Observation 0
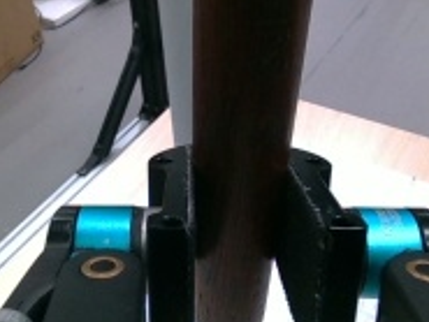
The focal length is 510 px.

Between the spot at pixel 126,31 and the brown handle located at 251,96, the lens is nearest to the brown handle located at 251,96.
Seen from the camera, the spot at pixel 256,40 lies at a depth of 0.080 m.
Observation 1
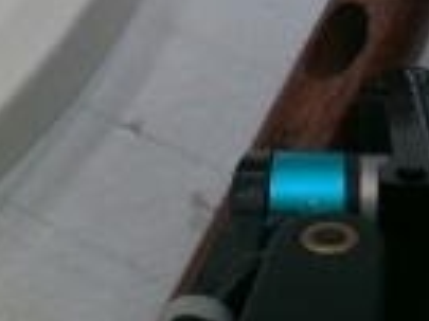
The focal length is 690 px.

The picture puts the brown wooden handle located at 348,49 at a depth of 0.094 m.
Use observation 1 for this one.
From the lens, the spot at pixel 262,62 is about 0.123 m away.
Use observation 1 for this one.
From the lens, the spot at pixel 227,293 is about 0.070 m away.
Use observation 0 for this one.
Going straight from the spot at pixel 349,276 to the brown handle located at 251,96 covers 0.033 m.
